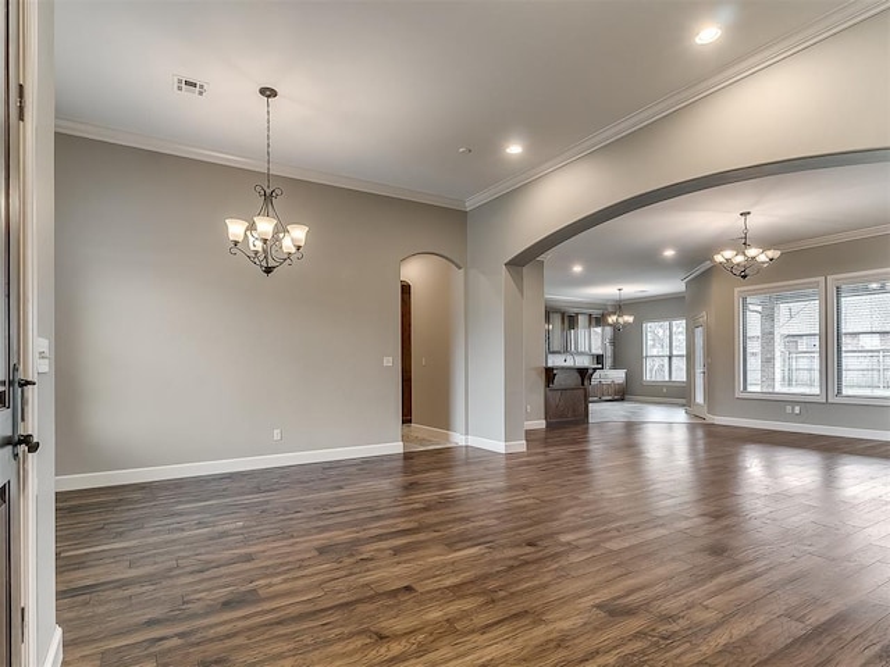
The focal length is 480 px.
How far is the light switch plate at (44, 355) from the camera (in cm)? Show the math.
Edges: (43, 337), (43, 373)
True size: about 13.2 cm
Size in the image = 373 - 337 = 36 px
Depth = focal length * true size / size in the image = 480 * 13.2 / 36 = 176.0 cm
